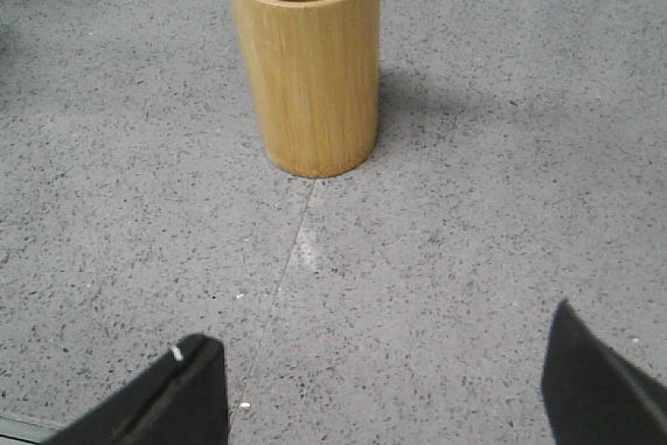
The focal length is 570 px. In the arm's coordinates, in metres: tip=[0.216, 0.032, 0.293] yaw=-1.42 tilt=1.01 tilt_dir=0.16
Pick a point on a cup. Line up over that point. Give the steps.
Cup: pixel (307, 36)
Where the gripper would land: below the image
Offset right in the image ≈ -0.035 m
Offset up in the image ≈ 0.201 m
Image right, in the arm's axes = (cos(yaw), sin(yaw)) = (cos(-1.42), sin(-1.42)) = (0.150, -0.989)
Image up, in the arm's axes = (-sin(yaw), cos(yaw)) = (0.989, 0.150)
Move = offset right · image right + offset up · image up = -0.035 · (0.150, -0.989) + 0.201 · (0.989, 0.150) = (0.194, 0.065) m
New position = tip + move = (0.216, 0.032) + (0.194, 0.065) = (0.410, 0.097) m
Length of the move = √(0.194² + 0.065²) = 0.205 m
Lined up before the move (within 0.02 m)? 0.205 ≥ 0.02, so no
